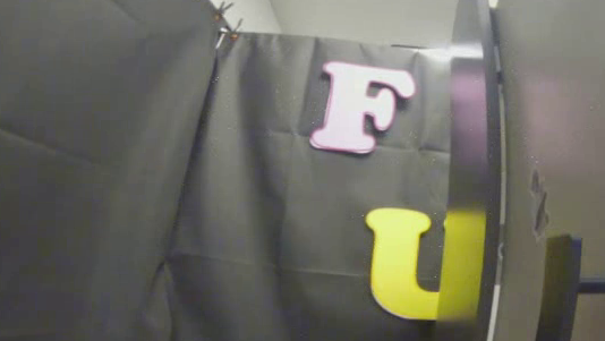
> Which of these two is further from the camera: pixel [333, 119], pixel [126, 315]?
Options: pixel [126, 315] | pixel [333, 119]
pixel [333, 119]
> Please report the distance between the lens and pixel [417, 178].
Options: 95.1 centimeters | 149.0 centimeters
95.1 centimeters
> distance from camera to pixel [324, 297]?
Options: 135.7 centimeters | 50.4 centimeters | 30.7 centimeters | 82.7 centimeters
82.7 centimeters
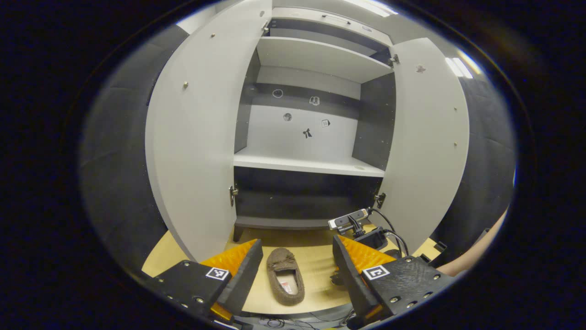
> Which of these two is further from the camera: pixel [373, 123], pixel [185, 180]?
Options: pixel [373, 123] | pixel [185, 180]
pixel [373, 123]
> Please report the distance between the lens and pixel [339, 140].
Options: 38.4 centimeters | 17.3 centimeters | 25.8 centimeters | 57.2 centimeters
57.2 centimeters
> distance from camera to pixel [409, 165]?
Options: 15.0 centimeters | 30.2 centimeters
30.2 centimeters
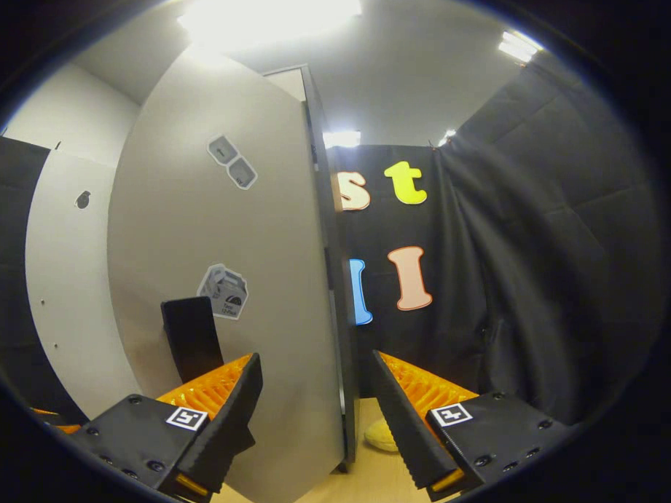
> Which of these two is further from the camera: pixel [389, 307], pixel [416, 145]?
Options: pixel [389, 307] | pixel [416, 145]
pixel [416, 145]
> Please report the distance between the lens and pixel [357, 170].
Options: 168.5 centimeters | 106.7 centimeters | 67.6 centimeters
106.7 centimeters
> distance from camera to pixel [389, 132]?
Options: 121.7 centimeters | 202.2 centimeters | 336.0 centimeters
121.7 centimeters
